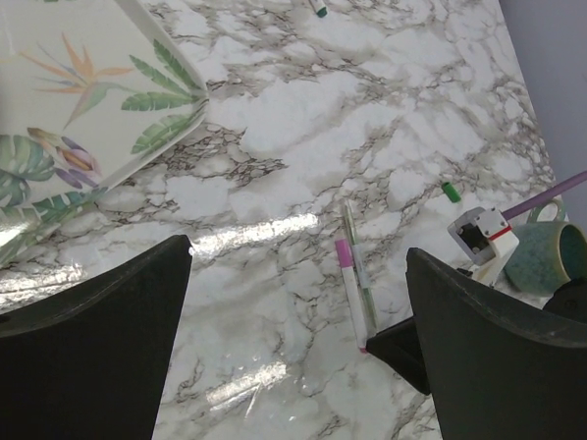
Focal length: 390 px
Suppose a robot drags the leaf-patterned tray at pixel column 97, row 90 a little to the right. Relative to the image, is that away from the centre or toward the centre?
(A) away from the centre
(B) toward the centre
(B) toward the centre
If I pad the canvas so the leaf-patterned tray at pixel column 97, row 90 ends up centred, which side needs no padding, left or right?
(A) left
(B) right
(B) right
